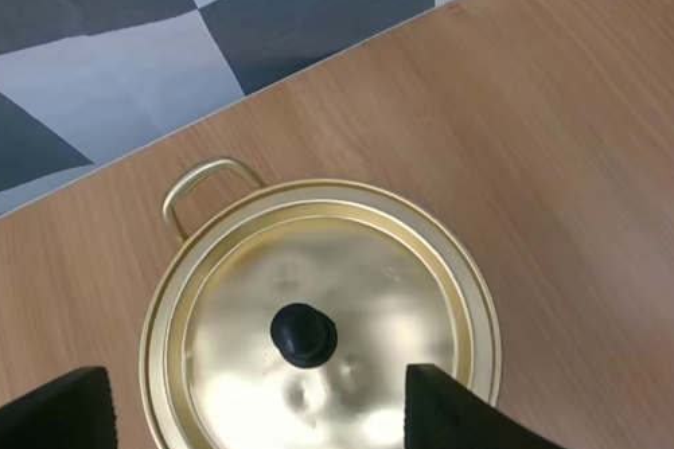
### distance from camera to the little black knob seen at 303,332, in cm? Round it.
22

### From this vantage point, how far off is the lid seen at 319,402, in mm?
233

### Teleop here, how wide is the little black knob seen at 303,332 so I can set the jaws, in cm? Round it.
3

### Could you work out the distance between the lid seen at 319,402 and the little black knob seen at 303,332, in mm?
35

